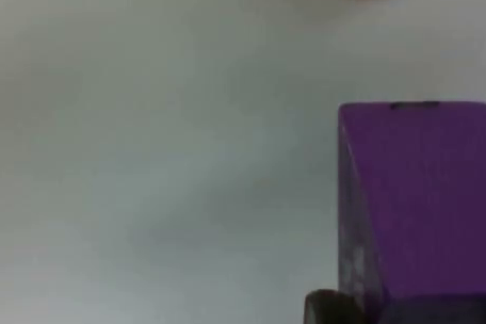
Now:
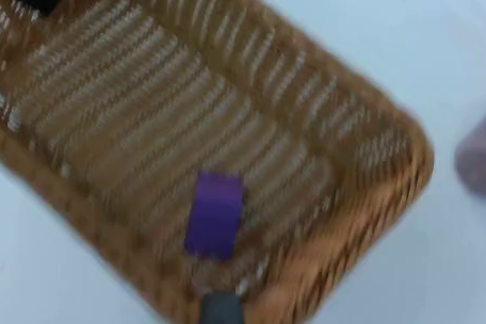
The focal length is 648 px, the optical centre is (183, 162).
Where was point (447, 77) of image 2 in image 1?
out of view
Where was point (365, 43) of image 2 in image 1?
out of view
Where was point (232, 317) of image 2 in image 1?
on the gripper
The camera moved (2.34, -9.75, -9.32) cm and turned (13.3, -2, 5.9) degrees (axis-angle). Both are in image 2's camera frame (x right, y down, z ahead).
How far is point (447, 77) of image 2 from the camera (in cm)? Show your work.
Same point in image 1: out of view, so can't triangulate
Estimated depth ≈ 58.3 cm
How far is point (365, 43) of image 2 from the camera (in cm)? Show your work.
Same point in image 1: out of view, so can't triangulate
Estimated depth ≈ 59.3 cm
